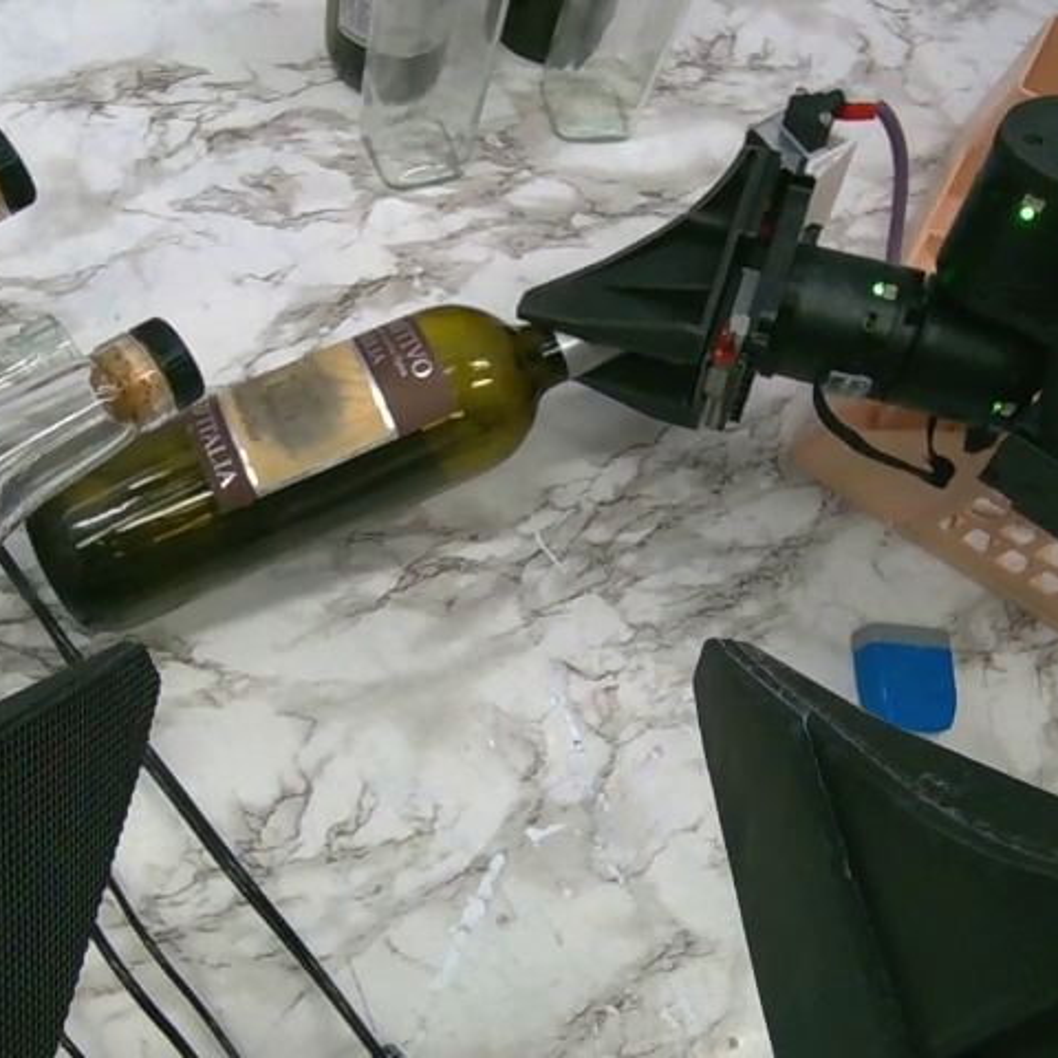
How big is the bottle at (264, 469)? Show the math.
True size ≈ 22.8 cm
Edge pixels: (43, 566), (566, 339)
Size in the image = √((566 − 43)² + (566 − 339)²) = 570 px
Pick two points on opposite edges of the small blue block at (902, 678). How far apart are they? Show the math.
True size ≈ 4.7 cm
Edge pixels: (856, 678), (955, 678)
Size in the image = 955 − 856 = 99 px
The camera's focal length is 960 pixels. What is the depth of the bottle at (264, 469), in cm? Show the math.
Distance = focal length × true size ÷ size in the image = 960 × 22.8 ÷ 570 = 38.4 cm
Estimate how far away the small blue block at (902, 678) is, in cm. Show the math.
Distance = focal length × true size ÷ size in the image = 960 × 4.7 ÷ 99 = 45.6 cm
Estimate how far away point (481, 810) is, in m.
0.418
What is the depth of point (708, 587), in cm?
48.0
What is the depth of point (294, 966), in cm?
38.1
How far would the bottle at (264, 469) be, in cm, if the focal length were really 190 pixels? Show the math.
Distance = focal length × true size ÷ size in the image = 190 × 22.8 ÷ 570 = 7.6 cm
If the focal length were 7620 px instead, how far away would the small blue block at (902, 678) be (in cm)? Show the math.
Distance = focal length × true size ÷ size in the image = 7620 × 4.7 ÷ 99 = 361.8 cm
